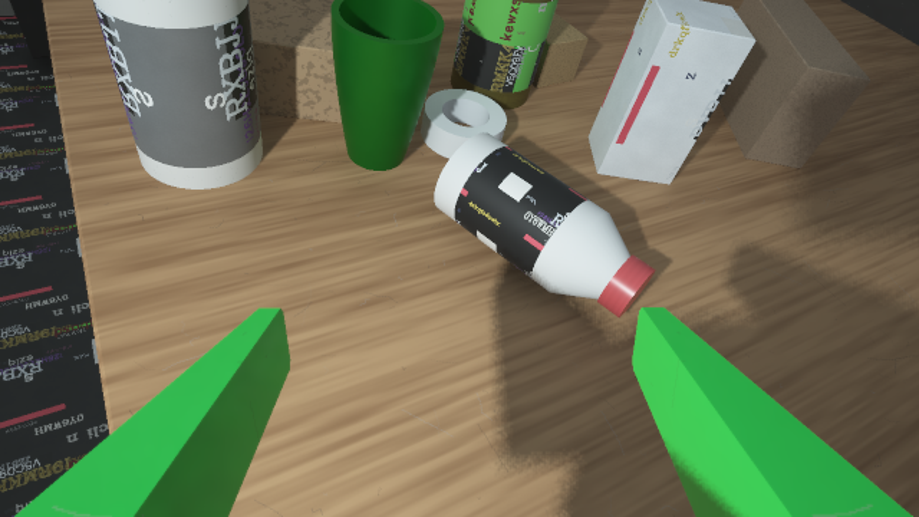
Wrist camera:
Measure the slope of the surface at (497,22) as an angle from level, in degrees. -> Approx. 90 deg
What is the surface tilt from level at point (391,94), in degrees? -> Approx. 84 deg
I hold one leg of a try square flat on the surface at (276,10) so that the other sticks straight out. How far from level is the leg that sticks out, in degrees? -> Approx. 90 deg
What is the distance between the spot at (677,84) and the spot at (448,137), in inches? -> Approx. 5.5 inches
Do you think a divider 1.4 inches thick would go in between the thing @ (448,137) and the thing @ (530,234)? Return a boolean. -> False
